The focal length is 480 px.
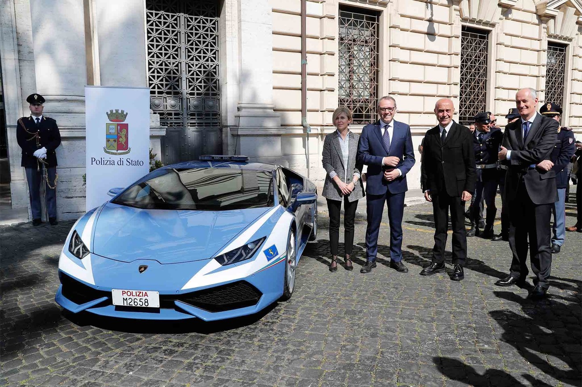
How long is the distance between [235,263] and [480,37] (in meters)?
15.6

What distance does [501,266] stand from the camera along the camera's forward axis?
5996 millimetres

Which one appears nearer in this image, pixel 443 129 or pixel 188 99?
pixel 443 129

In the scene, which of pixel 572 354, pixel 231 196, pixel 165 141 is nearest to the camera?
pixel 572 354

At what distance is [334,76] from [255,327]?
992 cm

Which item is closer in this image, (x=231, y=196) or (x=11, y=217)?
(x=231, y=196)

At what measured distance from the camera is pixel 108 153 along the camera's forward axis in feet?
22.1

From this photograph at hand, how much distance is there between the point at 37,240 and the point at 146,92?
2.77 m

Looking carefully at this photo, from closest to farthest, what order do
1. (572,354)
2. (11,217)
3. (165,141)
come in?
1. (572,354)
2. (11,217)
3. (165,141)

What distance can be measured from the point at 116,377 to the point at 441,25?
48.0ft

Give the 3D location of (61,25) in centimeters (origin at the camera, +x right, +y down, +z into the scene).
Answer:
(-412, -301, 866)

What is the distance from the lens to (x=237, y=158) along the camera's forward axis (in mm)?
5793

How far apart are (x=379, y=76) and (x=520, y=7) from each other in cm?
704

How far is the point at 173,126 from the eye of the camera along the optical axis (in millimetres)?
11078

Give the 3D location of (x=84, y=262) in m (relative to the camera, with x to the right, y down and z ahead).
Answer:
(-1.66, 0.55, 3.86)

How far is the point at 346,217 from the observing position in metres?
5.84

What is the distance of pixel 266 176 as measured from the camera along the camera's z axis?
17.3ft

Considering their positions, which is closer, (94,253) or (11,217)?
(94,253)

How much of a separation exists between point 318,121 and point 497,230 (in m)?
5.81

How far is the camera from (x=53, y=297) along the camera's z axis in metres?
4.77

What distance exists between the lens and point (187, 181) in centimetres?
513

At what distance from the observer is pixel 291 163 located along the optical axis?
1234 centimetres

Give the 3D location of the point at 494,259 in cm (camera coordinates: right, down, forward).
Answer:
(270, 87, 640)
